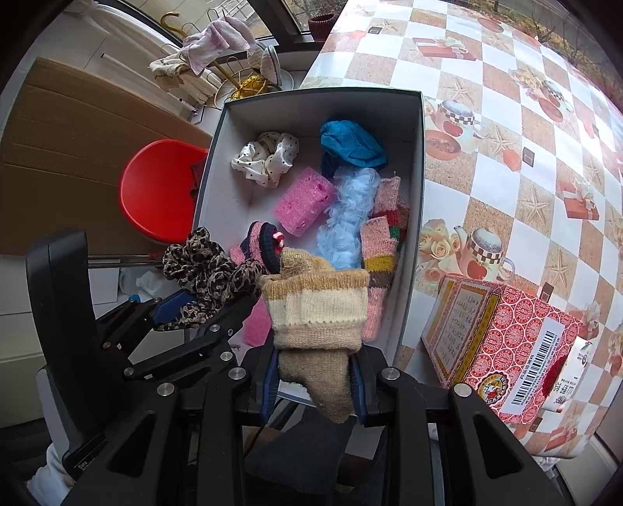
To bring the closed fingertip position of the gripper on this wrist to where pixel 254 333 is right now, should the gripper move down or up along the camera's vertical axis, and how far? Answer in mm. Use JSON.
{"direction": "down", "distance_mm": 47}

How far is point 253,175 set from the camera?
0.241 m

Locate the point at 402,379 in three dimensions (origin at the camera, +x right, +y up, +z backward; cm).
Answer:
(3.0, -3.9, -7.2)

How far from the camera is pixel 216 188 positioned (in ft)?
0.766

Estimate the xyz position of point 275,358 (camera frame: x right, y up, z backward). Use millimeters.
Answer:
(-15, -37, -90)

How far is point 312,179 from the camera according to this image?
24.9cm

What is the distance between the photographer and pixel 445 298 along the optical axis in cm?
20.8

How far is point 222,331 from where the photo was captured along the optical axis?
14.0 centimetres

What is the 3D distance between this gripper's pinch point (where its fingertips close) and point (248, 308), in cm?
6.6

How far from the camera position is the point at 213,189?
0.755 ft

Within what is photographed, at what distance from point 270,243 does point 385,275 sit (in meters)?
0.120

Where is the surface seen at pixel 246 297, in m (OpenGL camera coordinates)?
(-0.049, -0.023, -0.169)

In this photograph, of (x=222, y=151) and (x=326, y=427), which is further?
(x=326, y=427)

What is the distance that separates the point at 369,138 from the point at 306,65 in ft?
3.299

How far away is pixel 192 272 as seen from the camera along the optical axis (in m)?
0.175

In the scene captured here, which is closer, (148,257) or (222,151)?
(222,151)

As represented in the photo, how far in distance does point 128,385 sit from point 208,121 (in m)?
1.336

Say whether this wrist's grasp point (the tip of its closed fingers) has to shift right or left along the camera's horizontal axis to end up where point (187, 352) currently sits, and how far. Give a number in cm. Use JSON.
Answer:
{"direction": "left", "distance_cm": 7.2}

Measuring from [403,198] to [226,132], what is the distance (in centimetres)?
21.2

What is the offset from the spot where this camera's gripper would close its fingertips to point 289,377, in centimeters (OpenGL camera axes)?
(-1.2, -1.1, 3.6)

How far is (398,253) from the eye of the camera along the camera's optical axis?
20.8 cm

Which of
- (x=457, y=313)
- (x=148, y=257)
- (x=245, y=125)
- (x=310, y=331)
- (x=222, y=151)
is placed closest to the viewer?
(x=310, y=331)

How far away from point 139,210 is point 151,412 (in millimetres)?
610

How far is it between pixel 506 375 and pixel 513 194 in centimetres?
23.0

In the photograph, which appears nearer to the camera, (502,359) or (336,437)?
(502,359)

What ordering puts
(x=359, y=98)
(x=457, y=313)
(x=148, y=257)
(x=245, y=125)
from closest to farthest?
(x=457, y=313)
(x=359, y=98)
(x=245, y=125)
(x=148, y=257)

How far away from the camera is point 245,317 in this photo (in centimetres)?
16.9
